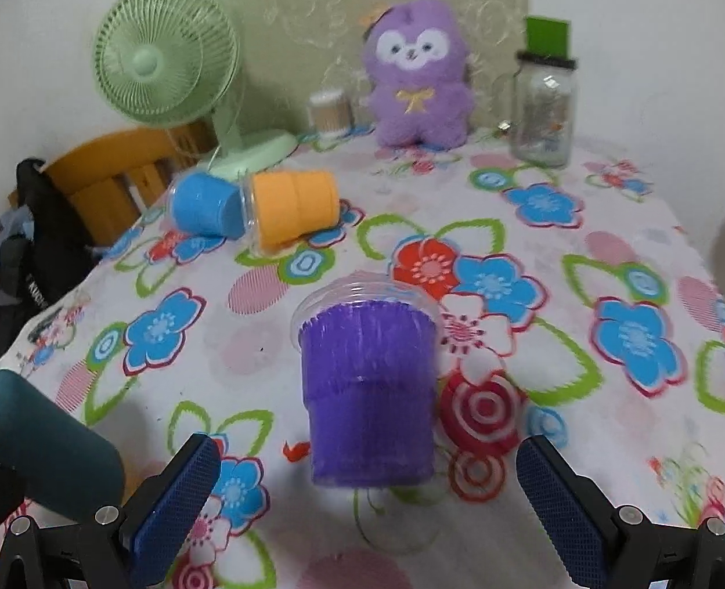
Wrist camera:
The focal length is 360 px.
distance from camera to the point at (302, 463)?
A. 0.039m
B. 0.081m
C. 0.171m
C
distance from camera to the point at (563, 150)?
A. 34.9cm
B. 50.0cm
A
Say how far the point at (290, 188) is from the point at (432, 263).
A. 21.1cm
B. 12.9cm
B
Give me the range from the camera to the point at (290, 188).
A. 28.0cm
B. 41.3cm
A
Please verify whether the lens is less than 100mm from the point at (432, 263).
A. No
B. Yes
A
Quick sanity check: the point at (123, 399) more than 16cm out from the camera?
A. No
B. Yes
B
